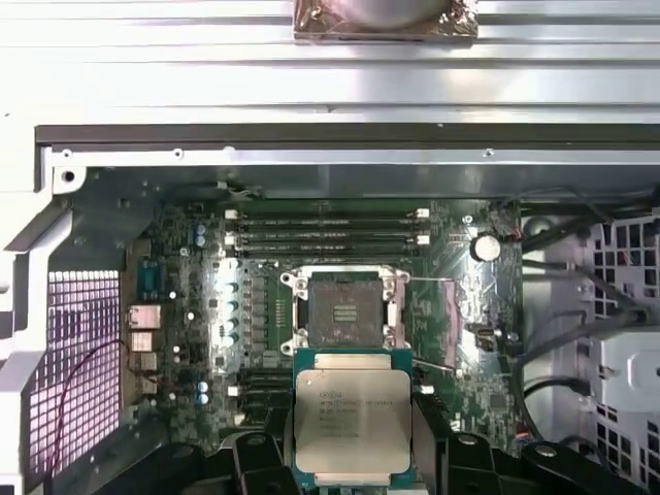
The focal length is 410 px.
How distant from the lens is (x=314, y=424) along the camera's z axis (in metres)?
0.148

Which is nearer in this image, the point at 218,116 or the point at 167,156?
the point at 167,156

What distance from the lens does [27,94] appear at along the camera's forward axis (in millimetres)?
350

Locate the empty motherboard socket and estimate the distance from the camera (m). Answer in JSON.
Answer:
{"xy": [345, 310], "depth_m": 0.326}

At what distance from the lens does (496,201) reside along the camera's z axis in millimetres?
330

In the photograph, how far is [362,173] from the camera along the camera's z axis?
246 mm

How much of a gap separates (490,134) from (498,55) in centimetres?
22.4

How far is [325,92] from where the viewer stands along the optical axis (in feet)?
1.163

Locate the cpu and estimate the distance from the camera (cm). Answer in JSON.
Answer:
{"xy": [353, 414], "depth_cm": 14.7}

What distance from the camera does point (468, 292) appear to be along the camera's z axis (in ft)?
1.082

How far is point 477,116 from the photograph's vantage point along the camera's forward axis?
1.158 ft

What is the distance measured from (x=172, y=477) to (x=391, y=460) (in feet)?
0.275

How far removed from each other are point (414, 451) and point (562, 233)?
0.272 m

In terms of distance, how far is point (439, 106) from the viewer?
35.4cm

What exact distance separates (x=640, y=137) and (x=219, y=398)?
32.0cm

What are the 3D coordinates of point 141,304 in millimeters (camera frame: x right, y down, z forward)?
(-141, 39, 304)

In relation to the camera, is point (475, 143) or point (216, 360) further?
point (216, 360)

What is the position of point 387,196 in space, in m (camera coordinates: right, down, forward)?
(0.046, -0.045, 0.328)

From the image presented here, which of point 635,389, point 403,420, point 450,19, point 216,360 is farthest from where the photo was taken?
point 450,19
